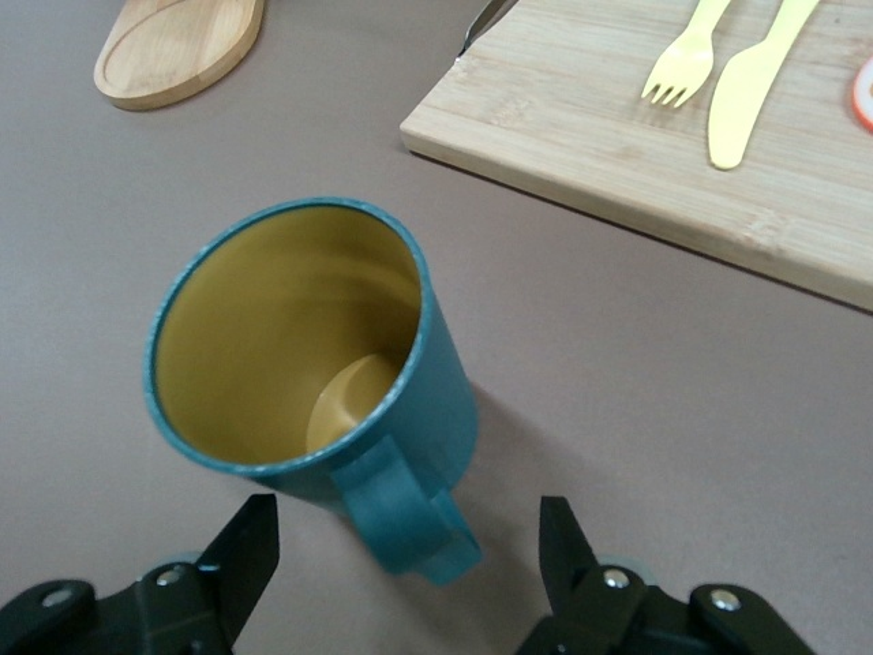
Input: Going to the cup and then back again, does the gripper move leftward first, in the camera's view?
Output: yes
Input: Which direction, left or right, do you sweep the cup to get it farther from the gripper, as the camera sees it?
Output: left
Input: Switching sharp focus from the cup to the handle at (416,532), should the focus distance move nearer or farther?
Output: nearer
